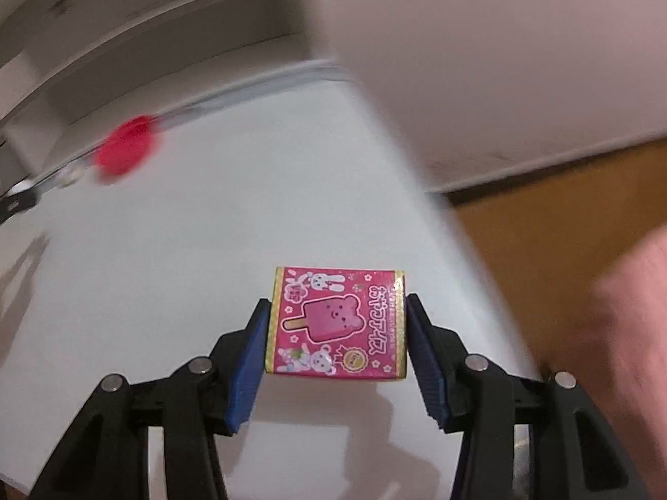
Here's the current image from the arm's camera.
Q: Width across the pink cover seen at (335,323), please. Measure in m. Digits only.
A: 0.051
